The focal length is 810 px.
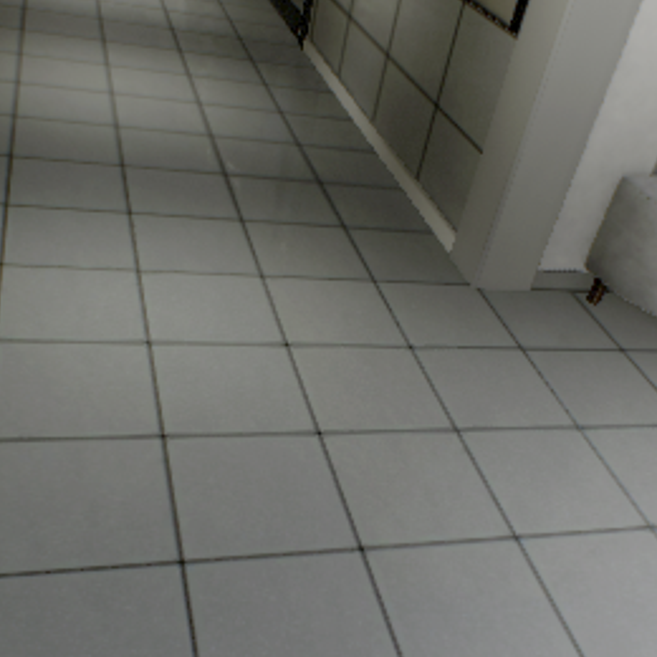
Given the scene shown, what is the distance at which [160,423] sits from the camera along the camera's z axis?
2.52 m

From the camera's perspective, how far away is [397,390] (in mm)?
2916

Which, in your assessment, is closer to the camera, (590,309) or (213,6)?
(590,309)

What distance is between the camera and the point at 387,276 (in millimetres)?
3638

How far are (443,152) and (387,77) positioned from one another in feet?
3.14

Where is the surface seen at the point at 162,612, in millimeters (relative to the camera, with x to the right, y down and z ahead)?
(-406, 705, 1932)

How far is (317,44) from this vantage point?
6.18 meters

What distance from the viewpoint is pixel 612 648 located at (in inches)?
82.3

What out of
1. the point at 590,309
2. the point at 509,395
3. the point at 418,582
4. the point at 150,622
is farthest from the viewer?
the point at 590,309

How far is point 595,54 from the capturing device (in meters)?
3.21

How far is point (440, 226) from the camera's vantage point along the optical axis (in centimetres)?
405

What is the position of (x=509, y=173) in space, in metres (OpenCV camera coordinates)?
(0.75, -0.63, 3.43)

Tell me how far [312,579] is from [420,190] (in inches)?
104

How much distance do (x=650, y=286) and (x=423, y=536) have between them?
68.9 inches

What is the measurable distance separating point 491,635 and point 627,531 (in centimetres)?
71

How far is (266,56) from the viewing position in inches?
241

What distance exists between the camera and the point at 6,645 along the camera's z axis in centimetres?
178

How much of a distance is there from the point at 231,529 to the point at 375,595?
44 centimetres

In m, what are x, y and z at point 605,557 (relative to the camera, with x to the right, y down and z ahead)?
(0.85, 0.70, 2.38)

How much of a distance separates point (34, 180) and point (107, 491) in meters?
2.00

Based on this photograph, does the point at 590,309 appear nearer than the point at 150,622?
No

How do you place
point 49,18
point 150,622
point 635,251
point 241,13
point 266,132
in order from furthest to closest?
point 241,13
point 49,18
point 266,132
point 635,251
point 150,622

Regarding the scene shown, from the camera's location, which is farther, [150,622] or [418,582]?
[418,582]
